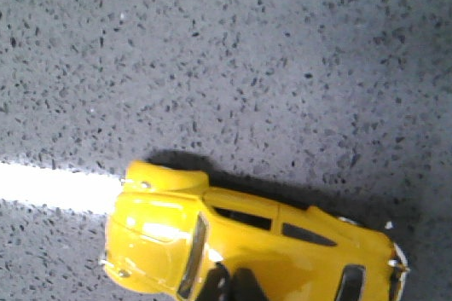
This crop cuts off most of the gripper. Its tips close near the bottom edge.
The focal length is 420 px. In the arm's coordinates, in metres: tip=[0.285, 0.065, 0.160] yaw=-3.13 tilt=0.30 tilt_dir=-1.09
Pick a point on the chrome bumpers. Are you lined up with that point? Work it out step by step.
Chrome bumpers: at (398, 298)
Where the gripper would land: (249, 253)
Offset right in the image ≈ 0.054 m
Offset up in the image ≈ -0.012 m
Image right, in the arm's axes = (cos(yaw), sin(yaw)) = (cos(-3.13), sin(-3.13)) = (-1.000, -0.012)
Image up, in the arm's axes = (-sin(yaw), cos(yaw)) = (0.012, -1.000)
Move = offset right × image right + offset up × image up = 0.054 × (-1.000, -0.012) + (-0.012) × (0.012, -1.000) = (-0.054, 0.011) m
Goal = tip + move = (0.285, 0.065) + (-0.054, 0.011) = (0.231, 0.076) m
Distance to move = √((-0.054)² + 0.011²) = 0.055 m
Lined up (within 0.02 m)? 0.055 ≥ 0.02, so no
